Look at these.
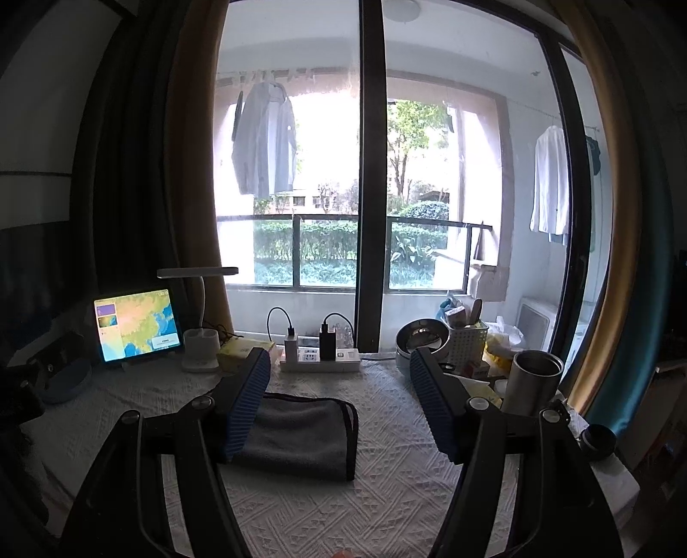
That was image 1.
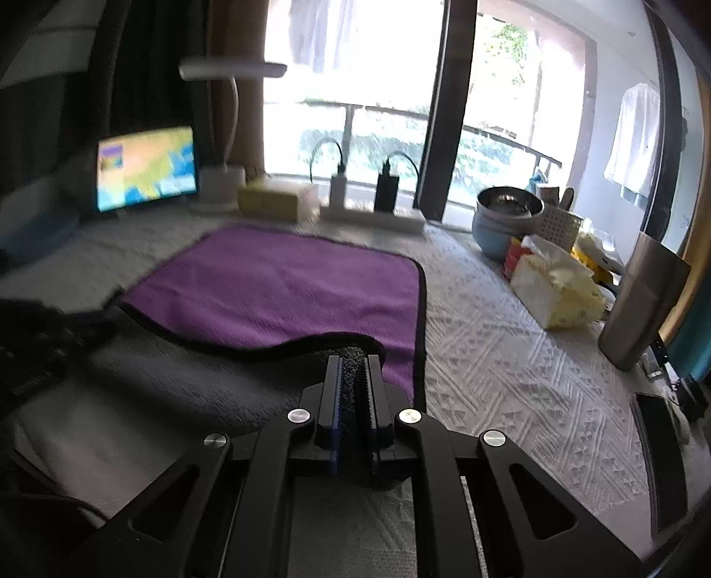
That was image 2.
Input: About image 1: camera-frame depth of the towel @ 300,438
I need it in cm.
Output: Approximately 36.3 cm.
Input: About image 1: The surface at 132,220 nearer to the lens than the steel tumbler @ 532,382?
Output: No.
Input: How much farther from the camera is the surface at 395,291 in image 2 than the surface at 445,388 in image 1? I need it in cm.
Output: 19.6 cm.
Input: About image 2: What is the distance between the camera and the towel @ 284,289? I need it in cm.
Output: Approximately 25.9 cm.
